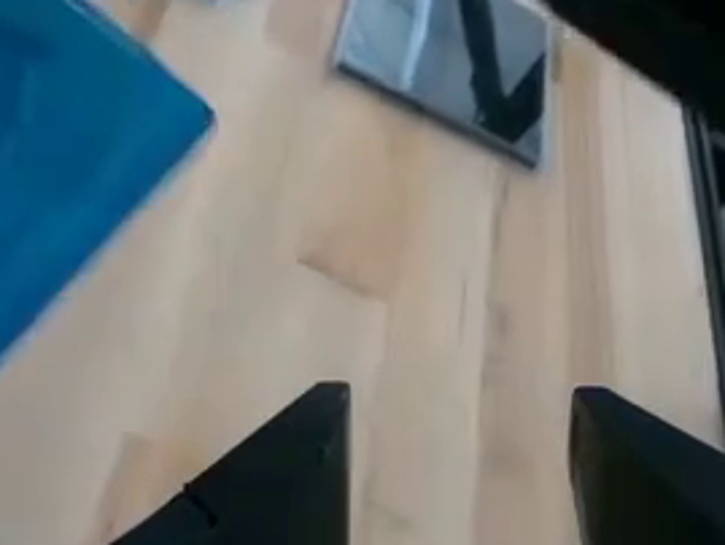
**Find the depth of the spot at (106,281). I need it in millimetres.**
316 millimetres.

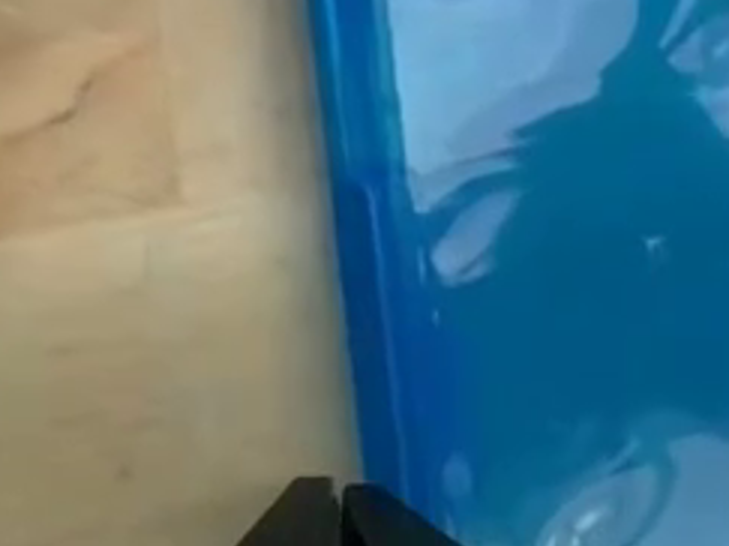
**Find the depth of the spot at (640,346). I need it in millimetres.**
120 millimetres.

